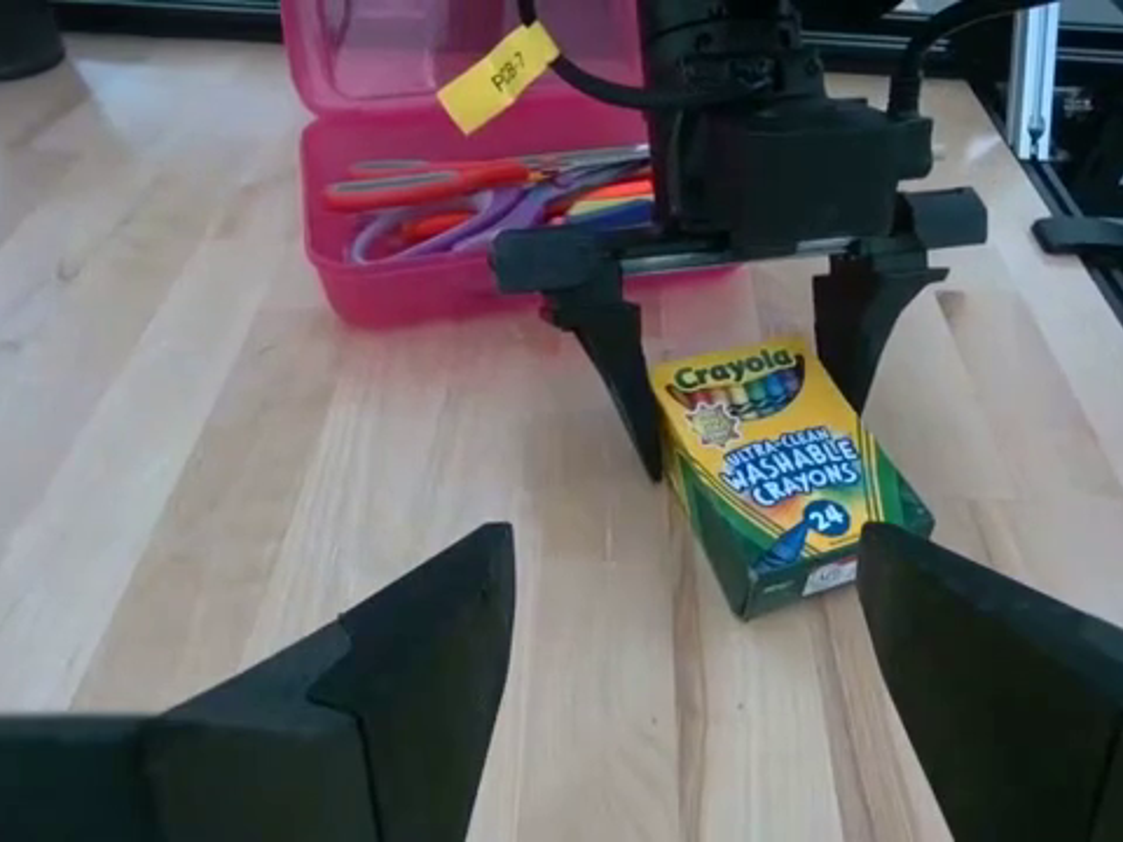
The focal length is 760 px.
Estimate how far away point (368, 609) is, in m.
0.079
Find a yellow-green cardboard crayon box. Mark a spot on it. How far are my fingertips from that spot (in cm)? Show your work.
Where the fingertips would meet: pixel (693, 560), depth ≈ 11.0 cm
Yellow-green cardboard crayon box: pixel (777, 473), depth ≈ 27.0 cm
Ahead = object depth − fingertip depth = 27.0 − 11.0 = 16.0 cm
Right of the fingertips ≈ 4.5 cm
Down from the fingertips ≈ -0.3 cm
Straight-line distance = √(ahead² + right² + down²) = √(16.0² + 4.5² + (-0.3)²) = 16.6 cm
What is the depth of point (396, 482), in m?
0.290
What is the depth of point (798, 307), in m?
0.371
